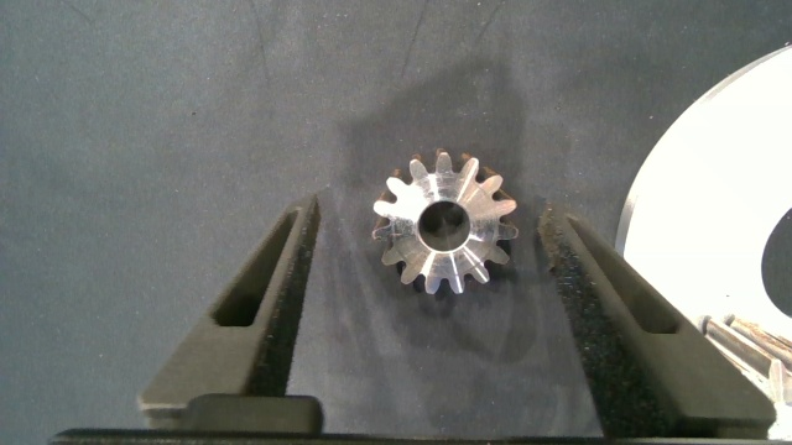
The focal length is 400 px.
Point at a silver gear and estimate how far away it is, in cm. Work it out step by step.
Pixel: (443, 230)
Edges: (444, 152), (444, 278)
Size in the image = 278 - 152 = 126 px
Real size ≈ 3.7 cm
Distance from the camera = focal length × real size / size in the image = 400 × 3.7 / 126 = 11.7 cm
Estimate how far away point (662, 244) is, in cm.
13.4
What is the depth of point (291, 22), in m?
0.13
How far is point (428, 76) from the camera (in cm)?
13.2
